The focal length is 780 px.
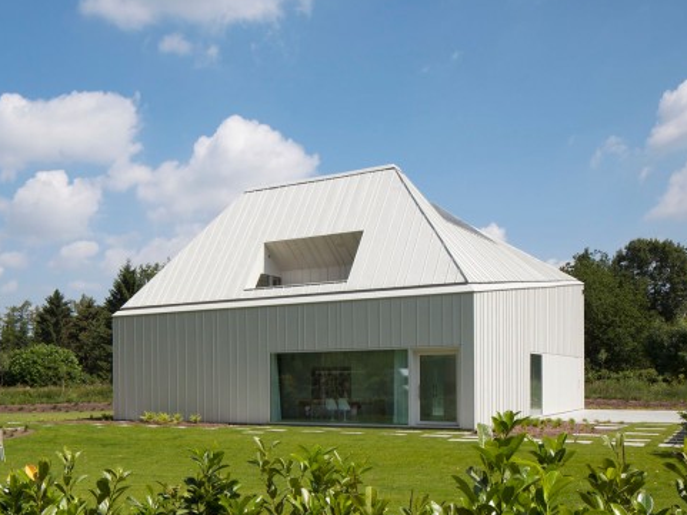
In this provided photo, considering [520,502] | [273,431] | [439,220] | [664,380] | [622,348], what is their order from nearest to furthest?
[520,502] < [273,431] < [439,220] < [664,380] < [622,348]

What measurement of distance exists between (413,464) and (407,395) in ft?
27.9

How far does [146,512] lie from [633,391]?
35880 millimetres

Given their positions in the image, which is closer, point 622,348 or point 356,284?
point 356,284

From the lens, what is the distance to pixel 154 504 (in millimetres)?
3517

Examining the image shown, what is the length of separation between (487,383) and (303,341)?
5.54m

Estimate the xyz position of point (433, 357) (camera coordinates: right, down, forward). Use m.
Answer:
(2.50, 2.81, 22.54)

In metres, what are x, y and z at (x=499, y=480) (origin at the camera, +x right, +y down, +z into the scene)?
(0.50, 0.72, 2.62)

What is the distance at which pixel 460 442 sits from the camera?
17.8m

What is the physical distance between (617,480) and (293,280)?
2474cm

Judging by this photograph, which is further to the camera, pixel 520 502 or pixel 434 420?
pixel 434 420

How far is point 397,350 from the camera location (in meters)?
22.7

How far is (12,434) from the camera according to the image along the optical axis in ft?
66.6

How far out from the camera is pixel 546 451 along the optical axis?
109 inches

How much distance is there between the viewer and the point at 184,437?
19.3 m

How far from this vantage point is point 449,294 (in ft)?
71.3

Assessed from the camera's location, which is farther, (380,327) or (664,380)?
(664,380)

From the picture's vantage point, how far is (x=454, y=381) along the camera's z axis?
72.7 feet

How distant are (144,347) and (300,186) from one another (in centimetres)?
815

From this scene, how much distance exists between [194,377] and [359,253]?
6879 mm

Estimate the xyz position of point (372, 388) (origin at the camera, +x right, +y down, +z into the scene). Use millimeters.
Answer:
(803, 3839, 23295)

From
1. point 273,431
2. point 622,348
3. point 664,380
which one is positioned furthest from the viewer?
point 622,348

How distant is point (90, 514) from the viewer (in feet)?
11.5
